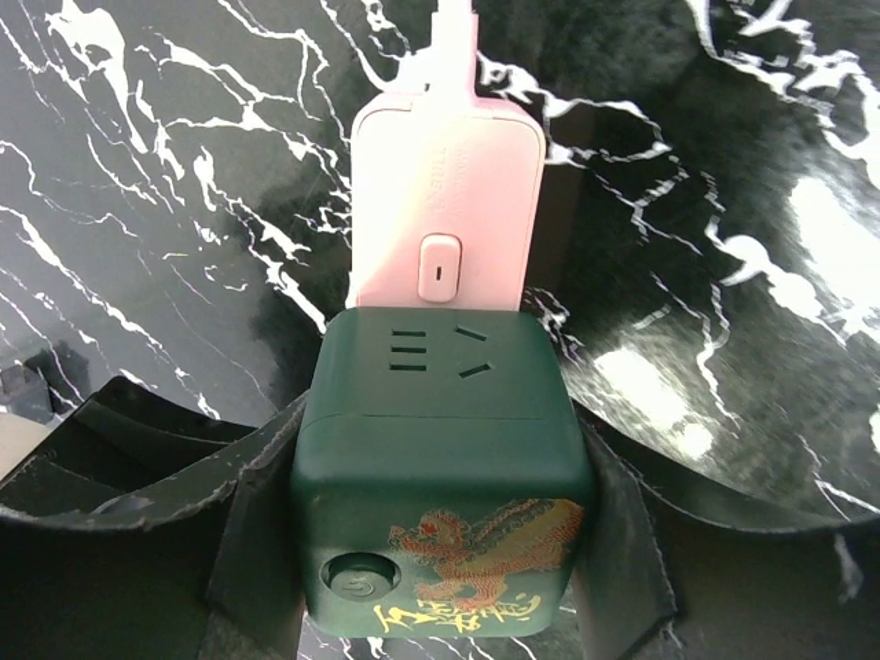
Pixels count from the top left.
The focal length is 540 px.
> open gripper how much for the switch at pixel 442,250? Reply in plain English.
Width-wise, the switch at pixel 442,250 comes in at 1.0 cm.
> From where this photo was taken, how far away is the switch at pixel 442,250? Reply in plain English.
Measured from the camera, the switch at pixel 442,250 is 12.9 cm away.
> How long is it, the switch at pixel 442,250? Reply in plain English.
The longest visible dimension of the switch at pixel 442,250 is 1.7 cm.
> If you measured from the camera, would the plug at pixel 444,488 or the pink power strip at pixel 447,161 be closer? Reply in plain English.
Comparing how far the plug at pixel 444,488 and the pink power strip at pixel 447,161 are from the camera, the nearer is the plug.
